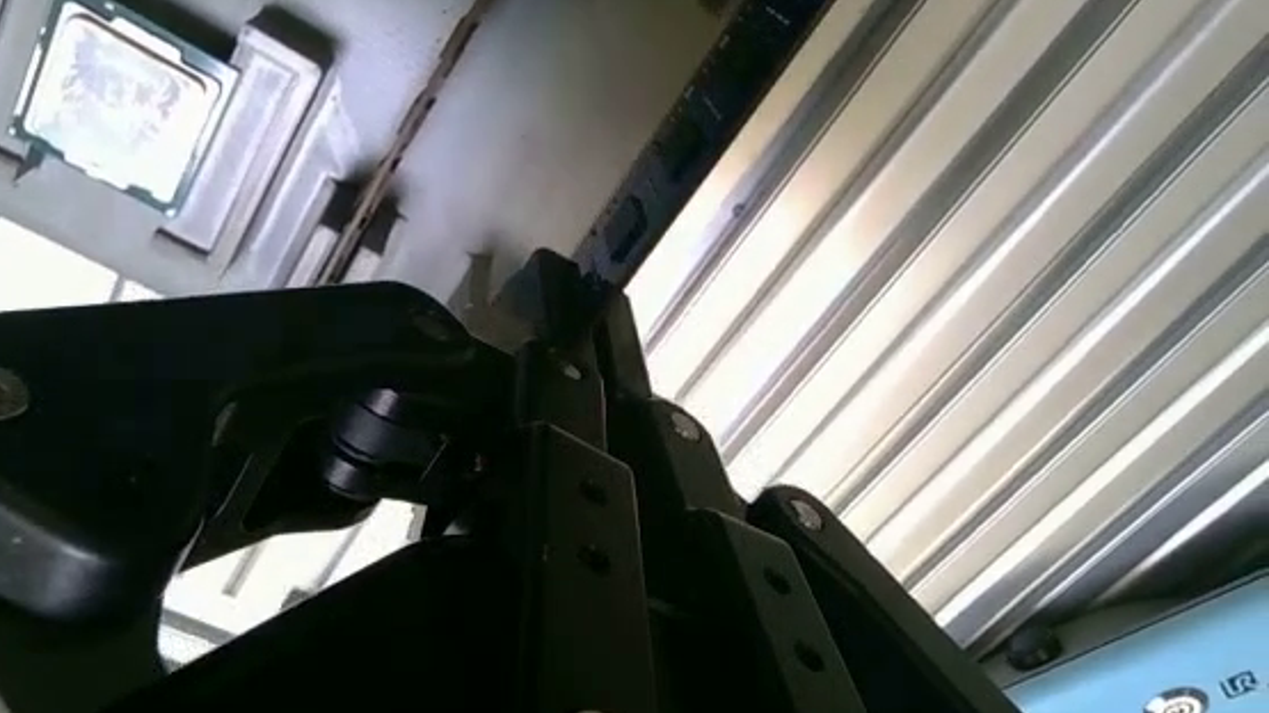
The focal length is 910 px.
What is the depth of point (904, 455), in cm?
25.5
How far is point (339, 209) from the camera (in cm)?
20.4
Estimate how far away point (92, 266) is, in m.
0.222
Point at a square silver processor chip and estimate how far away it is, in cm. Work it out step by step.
Location: (122, 101)
Edges: (35, 55), (209, 136)
Size in the image = sqrt((209 - 35)^2 + (136 - 55)^2) = 192 px
Physical size ≈ 3.7 cm
Depth = focal length * physical size / size in the image = 910 * 3.7 / 192 = 17.5 cm
